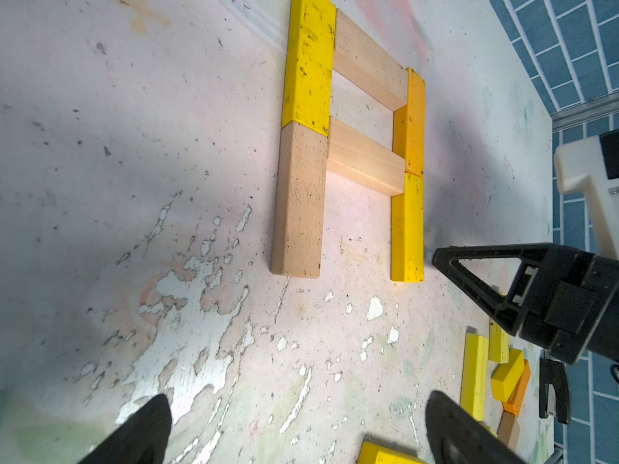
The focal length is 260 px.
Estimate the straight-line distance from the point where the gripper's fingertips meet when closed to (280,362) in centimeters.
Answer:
7.1

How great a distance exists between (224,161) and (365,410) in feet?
0.66

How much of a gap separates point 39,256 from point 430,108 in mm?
340

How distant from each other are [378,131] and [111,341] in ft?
0.77

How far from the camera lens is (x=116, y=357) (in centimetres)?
10.8

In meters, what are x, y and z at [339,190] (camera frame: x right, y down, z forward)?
(0.022, -0.028, 0.203)

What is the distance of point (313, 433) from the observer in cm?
16.9

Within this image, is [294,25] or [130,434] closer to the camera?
[130,434]

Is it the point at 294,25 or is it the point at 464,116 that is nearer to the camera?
the point at 294,25

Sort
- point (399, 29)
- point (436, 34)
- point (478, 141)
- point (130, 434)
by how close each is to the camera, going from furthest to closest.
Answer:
point (478, 141) > point (436, 34) > point (399, 29) > point (130, 434)

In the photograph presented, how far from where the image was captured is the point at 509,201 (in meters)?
0.45

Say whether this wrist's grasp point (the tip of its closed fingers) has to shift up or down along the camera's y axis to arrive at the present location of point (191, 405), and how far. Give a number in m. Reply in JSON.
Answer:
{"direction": "down", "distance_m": 0.026}

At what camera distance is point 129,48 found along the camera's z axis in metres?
0.12

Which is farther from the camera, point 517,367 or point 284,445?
point 517,367

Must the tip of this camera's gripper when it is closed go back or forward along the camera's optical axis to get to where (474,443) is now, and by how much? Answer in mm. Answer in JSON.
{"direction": "back", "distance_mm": 25}

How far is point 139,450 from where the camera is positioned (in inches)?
2.70

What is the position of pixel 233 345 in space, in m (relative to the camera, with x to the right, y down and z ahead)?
(-0.043, 0.060, 0.141)

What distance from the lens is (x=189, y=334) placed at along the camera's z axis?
12.7cm

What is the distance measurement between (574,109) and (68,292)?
100.7 centimetres

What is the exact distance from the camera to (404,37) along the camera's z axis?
0.900 feet

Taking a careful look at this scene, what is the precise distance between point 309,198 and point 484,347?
0.986 ft

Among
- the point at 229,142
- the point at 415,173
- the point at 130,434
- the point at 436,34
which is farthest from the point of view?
the point at 436,34

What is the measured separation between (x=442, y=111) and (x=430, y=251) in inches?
6.14

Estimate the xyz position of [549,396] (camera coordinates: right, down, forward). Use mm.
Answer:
(448, 289, 491)

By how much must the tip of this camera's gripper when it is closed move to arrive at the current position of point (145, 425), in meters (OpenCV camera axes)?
(-0.045, -0.002, -0.020)

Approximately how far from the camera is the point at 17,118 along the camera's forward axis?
97 mm

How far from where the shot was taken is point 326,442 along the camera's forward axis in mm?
175
